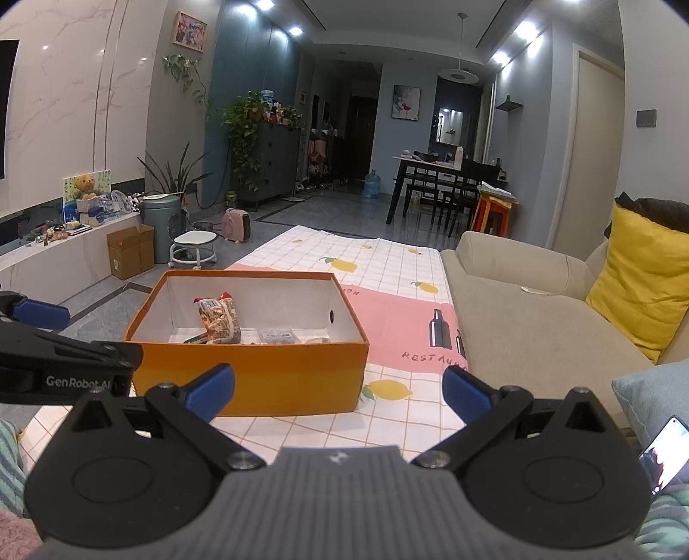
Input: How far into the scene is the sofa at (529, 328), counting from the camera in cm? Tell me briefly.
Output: I'd say 69 cm.
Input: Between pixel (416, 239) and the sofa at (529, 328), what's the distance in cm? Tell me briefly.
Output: ~240 cm
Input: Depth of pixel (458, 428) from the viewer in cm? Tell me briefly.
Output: 40 cm from the camera.
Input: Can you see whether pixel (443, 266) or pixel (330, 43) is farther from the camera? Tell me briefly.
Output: Pixel (330, 43) is more distant.
